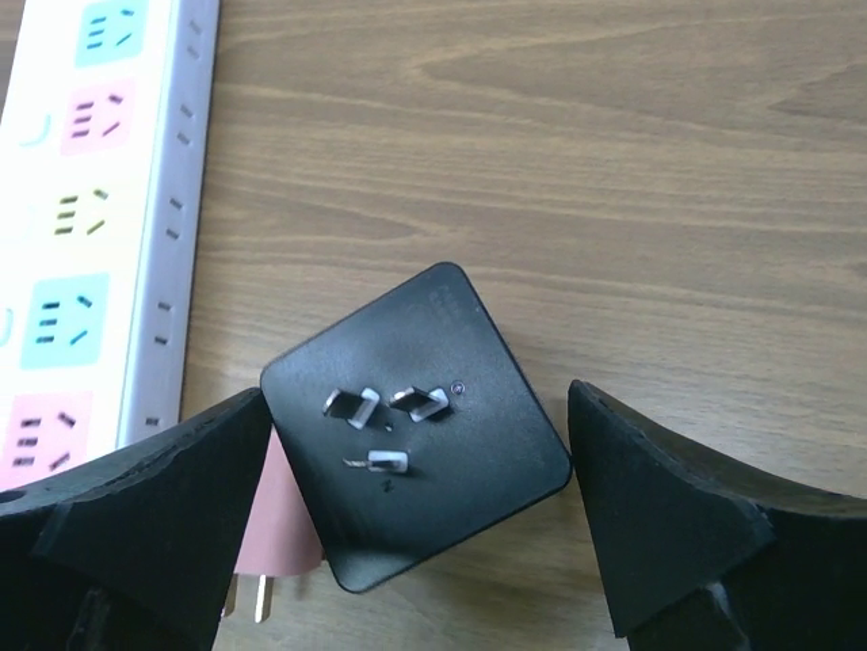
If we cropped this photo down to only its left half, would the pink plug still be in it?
yes
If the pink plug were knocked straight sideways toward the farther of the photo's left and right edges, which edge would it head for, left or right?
right
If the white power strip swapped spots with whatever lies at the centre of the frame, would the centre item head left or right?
left
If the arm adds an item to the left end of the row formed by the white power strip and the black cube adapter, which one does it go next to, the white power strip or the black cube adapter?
the white power strip
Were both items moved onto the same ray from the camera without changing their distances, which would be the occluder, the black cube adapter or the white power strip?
the black cube adapter
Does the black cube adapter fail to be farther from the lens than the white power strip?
yes
